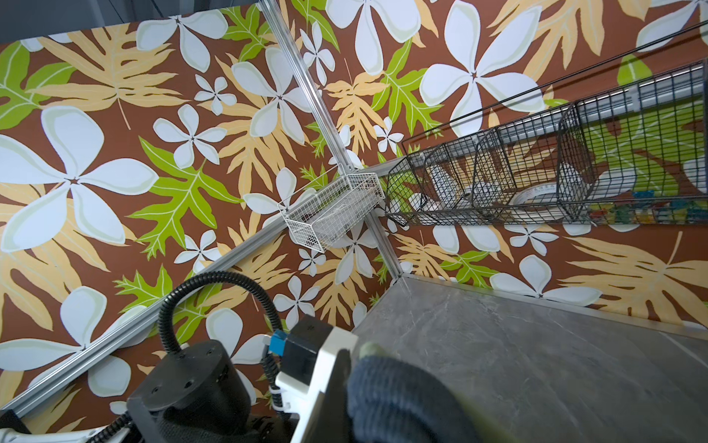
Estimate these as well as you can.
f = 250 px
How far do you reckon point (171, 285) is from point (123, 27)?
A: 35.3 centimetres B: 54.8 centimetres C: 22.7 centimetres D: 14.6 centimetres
B
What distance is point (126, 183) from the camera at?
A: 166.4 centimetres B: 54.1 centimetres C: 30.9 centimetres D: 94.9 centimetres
B
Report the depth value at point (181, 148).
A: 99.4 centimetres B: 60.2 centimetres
B
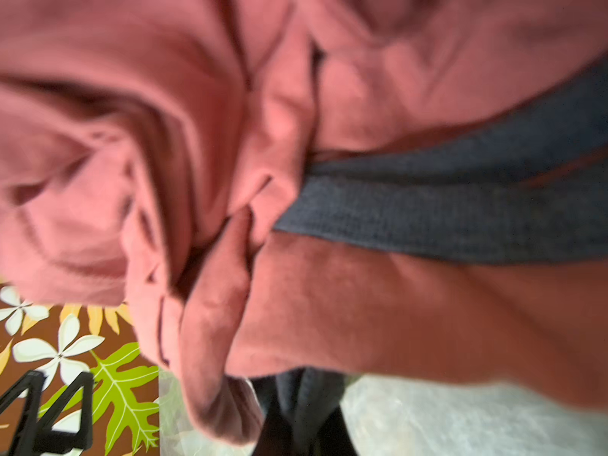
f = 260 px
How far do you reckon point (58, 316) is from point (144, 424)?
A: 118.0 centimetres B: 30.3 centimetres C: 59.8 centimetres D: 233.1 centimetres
B
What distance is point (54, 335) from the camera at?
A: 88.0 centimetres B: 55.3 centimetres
B
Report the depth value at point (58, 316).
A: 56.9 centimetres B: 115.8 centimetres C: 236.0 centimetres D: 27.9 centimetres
A
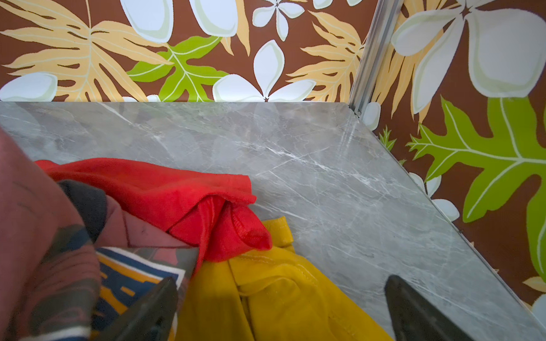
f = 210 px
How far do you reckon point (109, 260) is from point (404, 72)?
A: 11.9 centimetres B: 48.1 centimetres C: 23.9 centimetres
B
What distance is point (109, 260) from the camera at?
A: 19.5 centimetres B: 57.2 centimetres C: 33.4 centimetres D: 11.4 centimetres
D
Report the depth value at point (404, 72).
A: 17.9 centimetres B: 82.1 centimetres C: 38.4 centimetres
C
